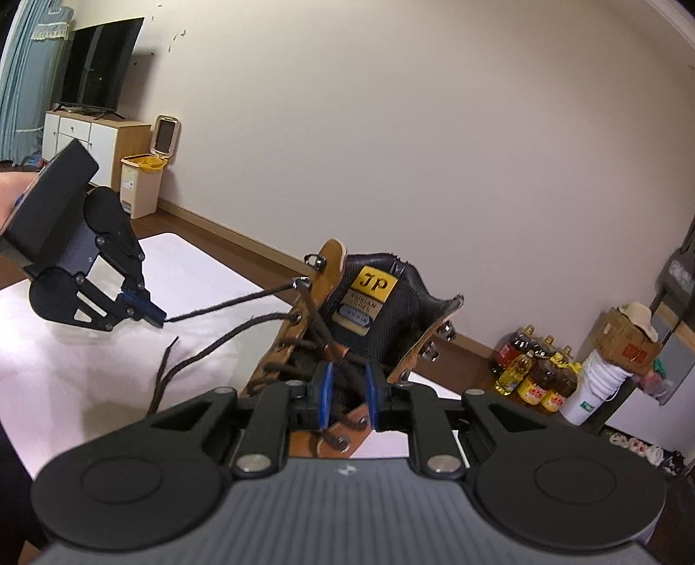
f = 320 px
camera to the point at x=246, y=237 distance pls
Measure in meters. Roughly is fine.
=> About 2.0 meters.
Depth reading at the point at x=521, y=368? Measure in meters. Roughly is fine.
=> Approximately 1.7 meters.
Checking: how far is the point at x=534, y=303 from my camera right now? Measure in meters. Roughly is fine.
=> Close to 1.8 meters.
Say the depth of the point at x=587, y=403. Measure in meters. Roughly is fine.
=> About 1.6 meters from the camera.
